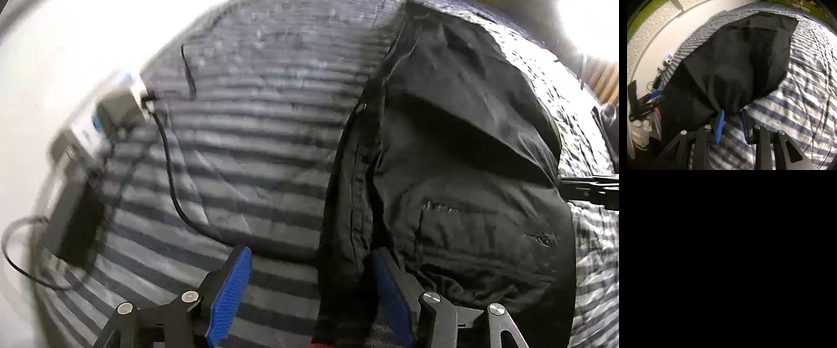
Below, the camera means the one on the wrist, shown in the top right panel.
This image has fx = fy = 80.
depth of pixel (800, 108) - 8.4 centimeters
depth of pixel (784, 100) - 9.8 centimeters
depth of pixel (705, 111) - 11.7 centimeters
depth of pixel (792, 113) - 8.7 centimeters
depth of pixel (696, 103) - 12.5 centimeters
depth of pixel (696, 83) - 13.2 centimeters
